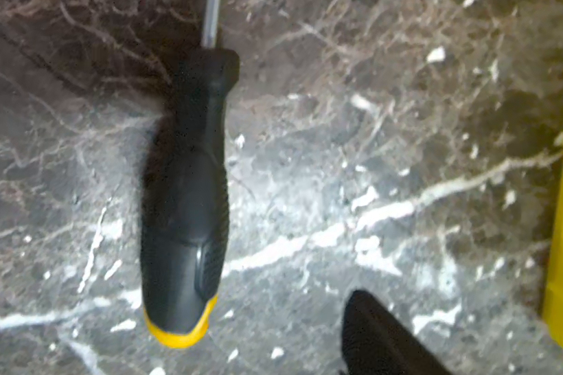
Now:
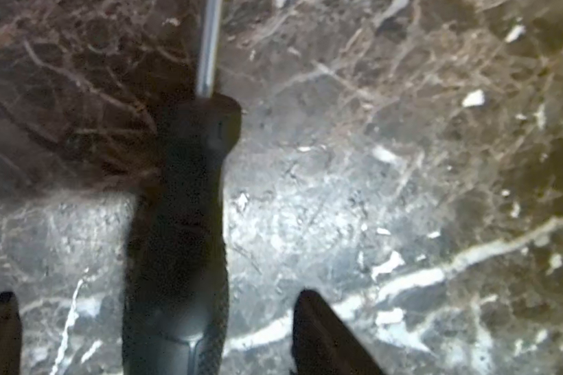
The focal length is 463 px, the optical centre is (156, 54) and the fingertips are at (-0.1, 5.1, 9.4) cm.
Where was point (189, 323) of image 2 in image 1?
[197, 228]
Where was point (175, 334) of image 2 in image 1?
[185, 238]
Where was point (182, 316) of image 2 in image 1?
[191, 223]
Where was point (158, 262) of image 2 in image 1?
[172, 184]
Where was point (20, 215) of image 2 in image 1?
[55, 151]
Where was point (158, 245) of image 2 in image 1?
[171, 171]
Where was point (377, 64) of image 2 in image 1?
[353, 24]
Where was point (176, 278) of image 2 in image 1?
[187, 194]
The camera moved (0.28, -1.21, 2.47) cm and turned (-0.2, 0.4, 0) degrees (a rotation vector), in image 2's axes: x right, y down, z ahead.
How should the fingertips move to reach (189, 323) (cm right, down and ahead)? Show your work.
In image 1: (197, 228)
Lens distortion: small
Corrected for the turn = (197, 228) rotated by (0.2, -0.4, 0) degrees = (194, 226)
Parallax in y = 226 − 323 = -97 px
Pixels from centre = 226 − 54 = 172 px
Depth = (focal length × move down − pixels from centre × move ahead) / parallax = (463 × (-1.21) − 172 × 2.47) / (-97) = (-560.23 − 424.84) / (-97) = -985.07 / (-97) = 10.2 cm
Right of the camera ≈ 0.7 cm
Down from the camera ≈ 5.6 cm
From the fingertips = (right, down, depth) − fingertips = (0.7, 5.6, 10.2) − (-0.1, 5.1, 9.4) = (0.8, 0.5, 0.8) cm
Would closing now pinch that exact spot? yes
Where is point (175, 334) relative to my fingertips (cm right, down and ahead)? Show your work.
In image 1: (185, 238)
Lens distortion: small
Corrected for the turn = (185, 238) rotated by (0.2, -0.4, 0) degrees = (182, 236)
Parallax in y = 236 − 334 = -98 px
Pixels from centre = 236 − 54 = 182 px
Depth = (focal length × move down − pixels from centre × move ahead) / parallax = (463 × (-1.21) − 182 × 2.47) / (-98) = (-560.23 − 449.54) / (-98) = -1009.77 / (-98) = 10.3 cm
Right of the camera ≈ 0.4 cm
Down from the camera ≈ 5.8 cm
From the fingertips = (right, down, depth) − fingertips = (0.4, 5.8, 10.3) − (-0.1, 5.1, 9.4) = (0.5, 0.7, 0.9) cm
Would closing now pinch that exact spot? maybe
